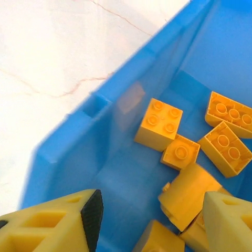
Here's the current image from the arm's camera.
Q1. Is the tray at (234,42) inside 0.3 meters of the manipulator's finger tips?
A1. Yes

